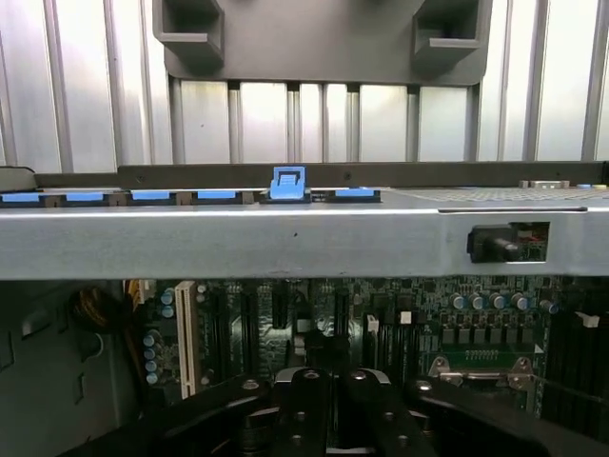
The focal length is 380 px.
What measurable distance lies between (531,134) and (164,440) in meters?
0.273

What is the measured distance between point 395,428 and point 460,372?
0.199 metres

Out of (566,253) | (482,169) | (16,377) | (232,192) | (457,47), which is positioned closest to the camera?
(566,253)

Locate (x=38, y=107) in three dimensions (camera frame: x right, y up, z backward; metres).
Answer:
(-0.178, 0.085, -0.250)

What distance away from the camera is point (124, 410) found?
0.800ft

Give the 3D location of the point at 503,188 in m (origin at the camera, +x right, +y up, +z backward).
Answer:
(0.126, 0.028, -0.234)

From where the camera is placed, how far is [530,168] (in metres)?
0.235

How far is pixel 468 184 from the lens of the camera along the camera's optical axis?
0.237 m

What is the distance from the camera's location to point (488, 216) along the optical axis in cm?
9.0

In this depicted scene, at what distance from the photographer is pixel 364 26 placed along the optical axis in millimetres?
237

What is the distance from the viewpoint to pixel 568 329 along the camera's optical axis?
0.245 meters

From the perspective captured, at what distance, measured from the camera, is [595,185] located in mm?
235

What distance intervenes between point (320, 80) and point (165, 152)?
11.4 cm

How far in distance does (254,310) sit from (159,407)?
0.312ft

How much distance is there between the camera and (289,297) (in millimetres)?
248

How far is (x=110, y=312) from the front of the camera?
190mm

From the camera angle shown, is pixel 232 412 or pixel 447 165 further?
pixel 447 165

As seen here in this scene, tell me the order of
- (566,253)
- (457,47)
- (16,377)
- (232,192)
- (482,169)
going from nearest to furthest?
1. (566,253)
2. (232,192)
3. (16,377)
4. (457,47)
5. (482,169)

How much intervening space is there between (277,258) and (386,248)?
0.088 ft

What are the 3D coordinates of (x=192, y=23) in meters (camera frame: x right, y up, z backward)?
(-0.068, 0.128, -0.227)

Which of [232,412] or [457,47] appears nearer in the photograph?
[232,412]

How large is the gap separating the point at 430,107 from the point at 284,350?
0.627 ft

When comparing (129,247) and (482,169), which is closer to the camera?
(129,247)
